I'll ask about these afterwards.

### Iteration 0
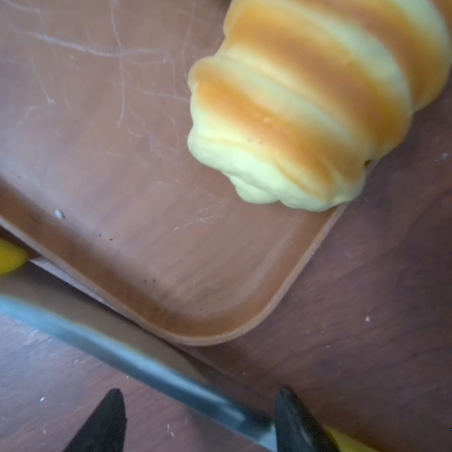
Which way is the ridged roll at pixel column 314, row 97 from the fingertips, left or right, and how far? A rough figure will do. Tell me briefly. Should be 29 mm right.
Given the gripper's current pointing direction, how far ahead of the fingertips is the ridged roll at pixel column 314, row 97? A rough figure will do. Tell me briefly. Estimated 22 mm.

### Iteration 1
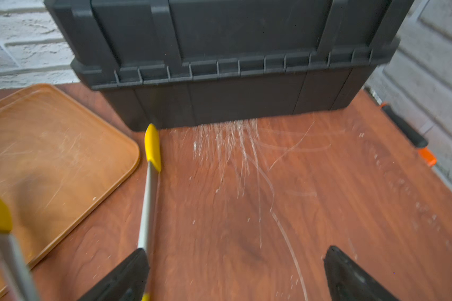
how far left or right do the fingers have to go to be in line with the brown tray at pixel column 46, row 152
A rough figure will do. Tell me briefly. Just about 291 mm left.
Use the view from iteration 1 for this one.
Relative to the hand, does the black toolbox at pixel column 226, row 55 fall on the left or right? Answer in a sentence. I'm going with left.
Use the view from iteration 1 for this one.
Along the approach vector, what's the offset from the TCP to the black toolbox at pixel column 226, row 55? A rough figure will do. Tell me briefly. Approx. 174 mm.
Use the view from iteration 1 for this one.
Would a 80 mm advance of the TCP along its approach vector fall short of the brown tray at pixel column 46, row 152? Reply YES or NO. YES.
